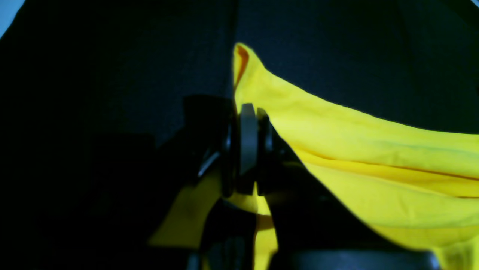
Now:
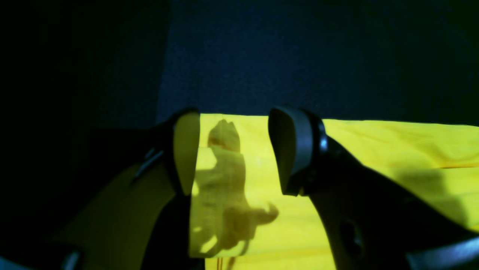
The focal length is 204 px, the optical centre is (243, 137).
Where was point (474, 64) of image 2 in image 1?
out of view
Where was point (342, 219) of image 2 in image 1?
on the gripper
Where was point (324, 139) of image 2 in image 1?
on the gripper
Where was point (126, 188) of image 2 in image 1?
on the gripper
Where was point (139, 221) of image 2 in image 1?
on the gripper
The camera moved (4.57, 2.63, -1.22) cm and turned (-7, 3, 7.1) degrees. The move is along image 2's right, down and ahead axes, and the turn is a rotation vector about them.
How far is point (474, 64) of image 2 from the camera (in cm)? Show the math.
In image 1: out of view, so can't triangulate
Depth ≈ 31.2 cm
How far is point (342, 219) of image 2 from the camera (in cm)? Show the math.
In image 1: it moves with the camera, so can't triangulate
Depth ≈ 6.7 cm
